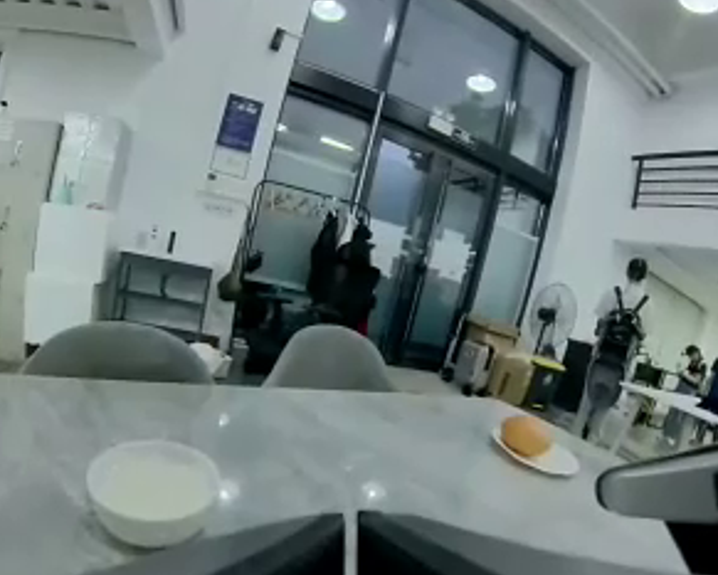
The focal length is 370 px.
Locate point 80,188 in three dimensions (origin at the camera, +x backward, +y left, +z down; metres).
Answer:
(-2.268, 1.963, -0.754)

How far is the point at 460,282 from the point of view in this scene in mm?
4340

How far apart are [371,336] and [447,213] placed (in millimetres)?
1634

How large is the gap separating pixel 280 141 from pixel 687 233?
16.033 feet

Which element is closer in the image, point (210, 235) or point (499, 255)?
point (210, 235)

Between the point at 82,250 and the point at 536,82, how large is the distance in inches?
211.41

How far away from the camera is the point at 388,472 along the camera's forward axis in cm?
41.7

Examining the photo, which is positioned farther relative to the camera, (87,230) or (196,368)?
(87,230)

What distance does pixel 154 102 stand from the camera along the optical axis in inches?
105.32

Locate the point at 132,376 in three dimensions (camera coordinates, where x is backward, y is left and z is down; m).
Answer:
(-0.506, 0.350, 0.130)

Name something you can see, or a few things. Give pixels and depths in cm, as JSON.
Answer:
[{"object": "small deep dish", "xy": [154, 489], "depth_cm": 23.4}, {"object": "orange", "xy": [531, 442], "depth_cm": 53.3}]

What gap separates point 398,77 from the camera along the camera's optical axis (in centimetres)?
372.3

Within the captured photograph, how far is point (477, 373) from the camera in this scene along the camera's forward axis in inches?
143.72

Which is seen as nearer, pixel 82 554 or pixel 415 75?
pixel 82 554

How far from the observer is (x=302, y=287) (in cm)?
345.7

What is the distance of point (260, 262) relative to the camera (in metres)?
3.150

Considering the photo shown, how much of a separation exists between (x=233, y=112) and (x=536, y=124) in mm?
3770

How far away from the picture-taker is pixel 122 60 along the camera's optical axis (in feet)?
8.270
